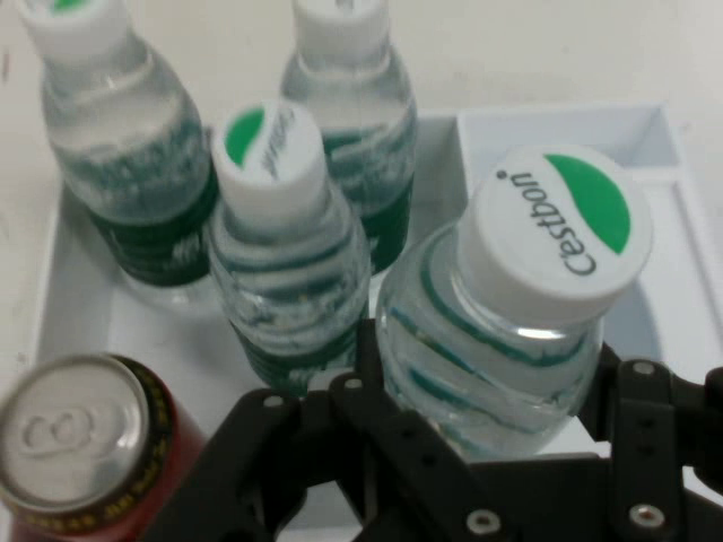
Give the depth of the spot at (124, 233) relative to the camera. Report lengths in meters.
Roughly 0.29m from the viewpoint.
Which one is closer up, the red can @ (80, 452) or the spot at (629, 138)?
That would be the red can @ (80, 452).
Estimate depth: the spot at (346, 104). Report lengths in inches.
I'd say 10in.
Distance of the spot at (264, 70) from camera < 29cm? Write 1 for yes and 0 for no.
0
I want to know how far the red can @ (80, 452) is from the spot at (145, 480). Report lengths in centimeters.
Roughly 2cm in a straight line.
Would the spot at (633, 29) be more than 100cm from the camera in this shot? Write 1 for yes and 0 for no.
0
